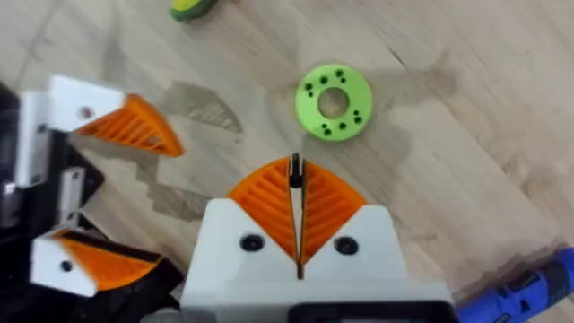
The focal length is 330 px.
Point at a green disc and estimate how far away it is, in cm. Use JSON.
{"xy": [332, 75], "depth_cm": 37.4}
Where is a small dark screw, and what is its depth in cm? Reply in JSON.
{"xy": [345, 243], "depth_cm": 11.8}
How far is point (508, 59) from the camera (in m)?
0.373
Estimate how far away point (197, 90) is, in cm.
41.1
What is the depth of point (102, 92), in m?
0.238
